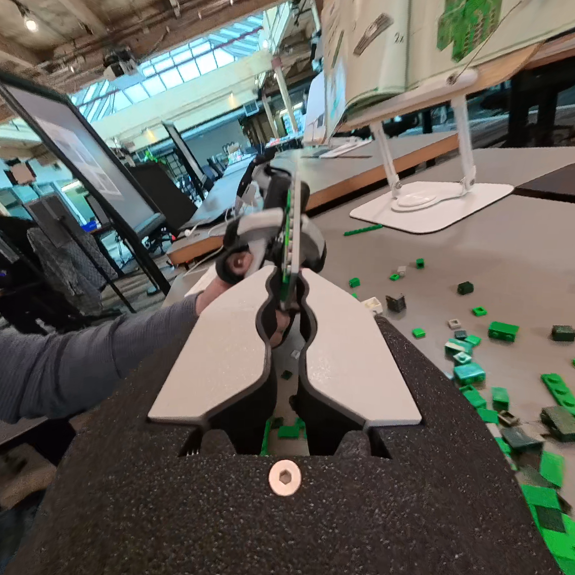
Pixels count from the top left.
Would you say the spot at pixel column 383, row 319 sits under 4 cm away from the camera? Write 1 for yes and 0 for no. 0
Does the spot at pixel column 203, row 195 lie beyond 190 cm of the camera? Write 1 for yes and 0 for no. 0
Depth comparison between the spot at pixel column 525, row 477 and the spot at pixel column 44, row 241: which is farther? The spot at pixel column 44, row 241 is the farther one.
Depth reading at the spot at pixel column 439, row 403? It's 6.6 cm away.
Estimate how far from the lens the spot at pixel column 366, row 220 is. I'd say 49.6 cm.
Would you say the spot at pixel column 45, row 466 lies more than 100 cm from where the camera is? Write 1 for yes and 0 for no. 1
